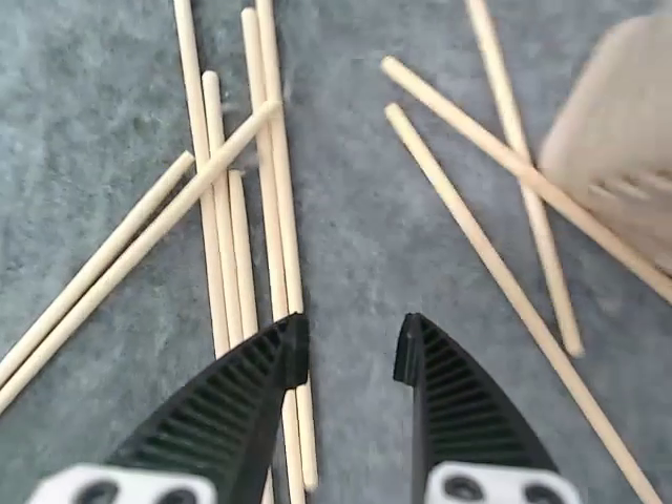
> Find the difference in distance from the camera, the surface at 319,218 versus the surface at 223,423. I need it in cm.
8.7
> For this image, determine the depth of the surface at 442,251. I need it in cm.
17.3
> Now find how far the surface at 442,251 is from the surface at 319,218. I need it in cm.
4.7
